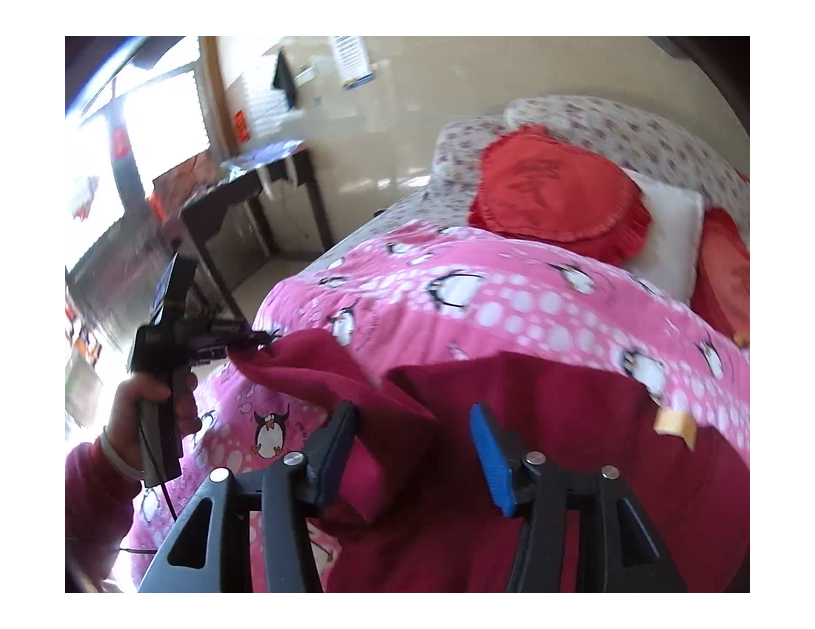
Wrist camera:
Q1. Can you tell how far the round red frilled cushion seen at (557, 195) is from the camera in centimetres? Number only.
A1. 39.4

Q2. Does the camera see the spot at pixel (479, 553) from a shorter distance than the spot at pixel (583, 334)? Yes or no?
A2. Yes.

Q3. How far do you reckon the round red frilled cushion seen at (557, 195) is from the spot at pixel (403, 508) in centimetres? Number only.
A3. 54.4

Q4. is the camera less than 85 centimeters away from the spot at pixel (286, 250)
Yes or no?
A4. No.

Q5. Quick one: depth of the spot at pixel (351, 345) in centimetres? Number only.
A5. 24.1

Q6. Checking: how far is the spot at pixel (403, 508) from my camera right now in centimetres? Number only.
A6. 14.5

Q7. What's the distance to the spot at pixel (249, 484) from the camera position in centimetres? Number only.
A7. 6.3

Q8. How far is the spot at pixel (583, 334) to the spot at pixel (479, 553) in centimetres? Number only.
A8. 17.7

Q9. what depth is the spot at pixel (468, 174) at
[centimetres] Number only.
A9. 61.9

